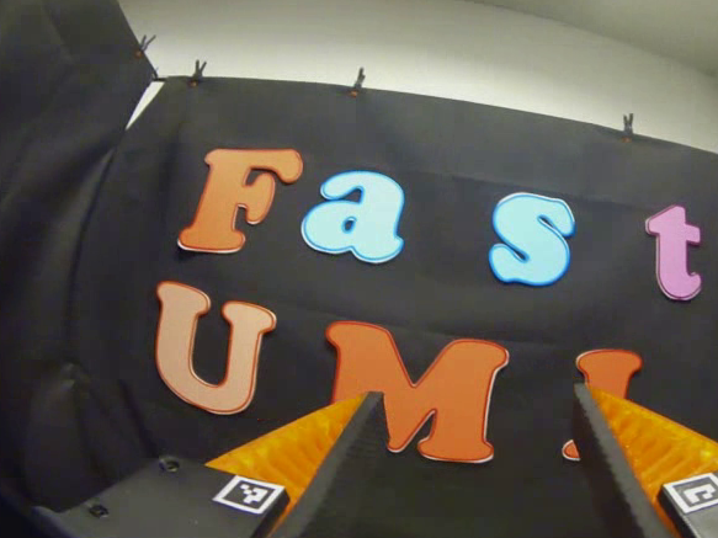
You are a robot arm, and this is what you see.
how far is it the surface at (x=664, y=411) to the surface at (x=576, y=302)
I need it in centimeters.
Best guess: 34.1cm.

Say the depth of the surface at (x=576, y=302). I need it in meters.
The surface at (x=576, y=302) sits about 0.622m away.

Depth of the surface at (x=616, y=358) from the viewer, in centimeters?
59.6cm from the camera.

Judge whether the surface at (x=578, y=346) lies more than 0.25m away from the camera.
yes

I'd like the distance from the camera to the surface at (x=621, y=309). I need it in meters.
Around 0.602m.

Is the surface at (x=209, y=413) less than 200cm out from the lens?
yes

